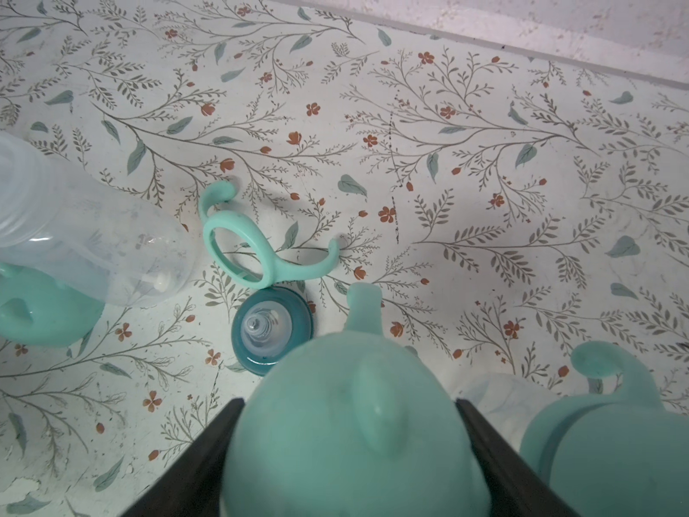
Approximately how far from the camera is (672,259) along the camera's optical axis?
25.6 centimetres

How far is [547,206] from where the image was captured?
0.276 m

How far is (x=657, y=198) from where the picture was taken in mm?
274

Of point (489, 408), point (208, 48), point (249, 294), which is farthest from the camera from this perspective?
point (208, 48)

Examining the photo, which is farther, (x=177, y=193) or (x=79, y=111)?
(x=79, y=111)

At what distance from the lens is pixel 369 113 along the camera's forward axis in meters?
0.317

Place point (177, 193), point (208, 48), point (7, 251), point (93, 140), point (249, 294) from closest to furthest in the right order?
1. point (7, 251)
2. point (249, 294)
3. point (177, 193)
4. point (93, 140)
5. point (208, 48)

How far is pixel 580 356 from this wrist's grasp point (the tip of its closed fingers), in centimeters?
15.7

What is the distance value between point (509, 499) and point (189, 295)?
269 millimetres

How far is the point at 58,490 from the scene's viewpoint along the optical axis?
0.226m

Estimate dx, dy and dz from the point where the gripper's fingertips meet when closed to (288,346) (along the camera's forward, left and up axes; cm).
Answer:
(13.1, 4.6, -1.5)

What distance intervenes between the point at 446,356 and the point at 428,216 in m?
0.121

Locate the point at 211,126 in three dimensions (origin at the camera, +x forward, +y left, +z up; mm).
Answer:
(319, 147, 136)

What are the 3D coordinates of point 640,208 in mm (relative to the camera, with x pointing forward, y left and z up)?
(272, -286, 45)

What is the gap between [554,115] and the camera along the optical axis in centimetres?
30.8

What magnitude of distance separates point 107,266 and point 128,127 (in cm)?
20.7

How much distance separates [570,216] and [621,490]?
0.254 metres

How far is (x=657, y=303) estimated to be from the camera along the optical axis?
246 millimetres

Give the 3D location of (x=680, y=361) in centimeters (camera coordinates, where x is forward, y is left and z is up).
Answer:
(23.2, -27.5, -7.8)

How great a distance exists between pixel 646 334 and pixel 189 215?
0.422 meters

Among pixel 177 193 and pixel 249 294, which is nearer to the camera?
pixel 249 294

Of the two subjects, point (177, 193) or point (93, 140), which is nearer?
point (177, 193)

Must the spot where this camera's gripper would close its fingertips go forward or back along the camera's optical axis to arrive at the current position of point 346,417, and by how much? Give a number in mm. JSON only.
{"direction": "back", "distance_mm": 30}

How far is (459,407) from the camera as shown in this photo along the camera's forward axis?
94 millimetres

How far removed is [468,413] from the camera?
0.288ft

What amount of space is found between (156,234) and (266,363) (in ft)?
0.407

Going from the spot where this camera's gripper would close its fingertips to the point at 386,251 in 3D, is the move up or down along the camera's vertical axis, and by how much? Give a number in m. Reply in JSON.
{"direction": "up", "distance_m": 0.055}
